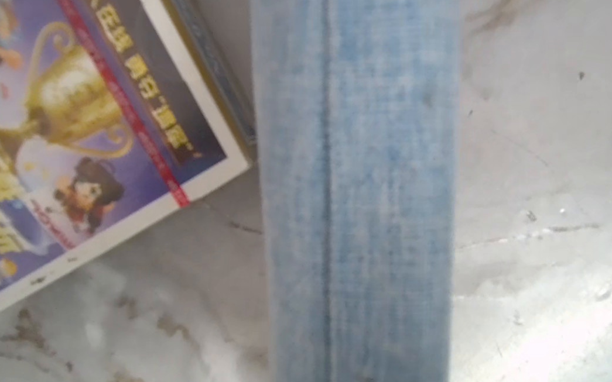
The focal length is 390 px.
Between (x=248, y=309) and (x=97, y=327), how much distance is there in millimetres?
44

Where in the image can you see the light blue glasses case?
(358, 103)

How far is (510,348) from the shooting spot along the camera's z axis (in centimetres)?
10.2

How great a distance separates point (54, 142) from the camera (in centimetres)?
9.1

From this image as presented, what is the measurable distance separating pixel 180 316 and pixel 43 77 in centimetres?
6.4

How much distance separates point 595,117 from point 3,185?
0.136 meters

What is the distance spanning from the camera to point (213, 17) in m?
0.097

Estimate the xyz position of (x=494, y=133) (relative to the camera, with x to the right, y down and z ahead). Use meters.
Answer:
(0.047, -0.013, 0.092)

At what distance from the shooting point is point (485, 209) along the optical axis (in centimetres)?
9.6

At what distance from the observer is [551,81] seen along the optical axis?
87 millimetres

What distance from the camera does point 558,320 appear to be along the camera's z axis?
0.098m

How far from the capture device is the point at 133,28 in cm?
8.5

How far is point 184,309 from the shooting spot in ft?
0.375

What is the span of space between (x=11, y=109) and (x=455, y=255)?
10.6 centimetres

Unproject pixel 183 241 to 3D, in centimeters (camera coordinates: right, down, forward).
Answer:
(-3.2, 1.3, 11.0)
